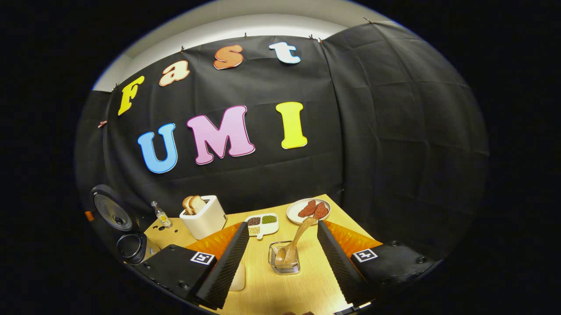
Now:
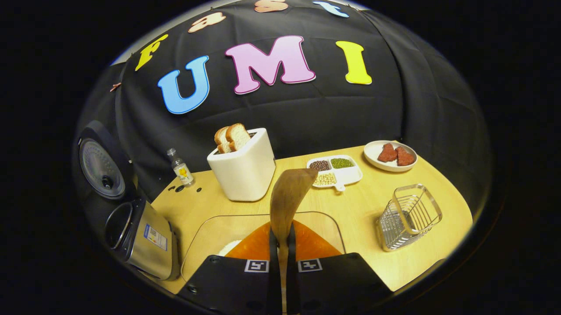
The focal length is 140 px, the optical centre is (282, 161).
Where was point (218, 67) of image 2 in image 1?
[182, 136]
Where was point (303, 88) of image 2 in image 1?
[245, 159]
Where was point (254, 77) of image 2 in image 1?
[209, 151]
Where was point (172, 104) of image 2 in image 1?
[151, 163]
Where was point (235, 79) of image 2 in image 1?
[195, 151]
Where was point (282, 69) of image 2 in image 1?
[228, 143]
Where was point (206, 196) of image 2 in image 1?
[181, 236]
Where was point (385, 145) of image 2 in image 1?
[310, 202]
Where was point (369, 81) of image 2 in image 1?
[304, 143]
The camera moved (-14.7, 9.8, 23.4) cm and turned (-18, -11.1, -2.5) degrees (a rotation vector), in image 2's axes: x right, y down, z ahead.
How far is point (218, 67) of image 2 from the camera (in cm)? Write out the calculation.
Match in image 1: (182, 136)
Lens distortion: too large to triangulate
Depth by eye ≈ 45.3 cm
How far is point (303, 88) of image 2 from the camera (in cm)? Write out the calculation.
Match in image 1: (245, 159)
Lens distortion: too large to triangulate
Depth by eye ≈ 54.2 cm
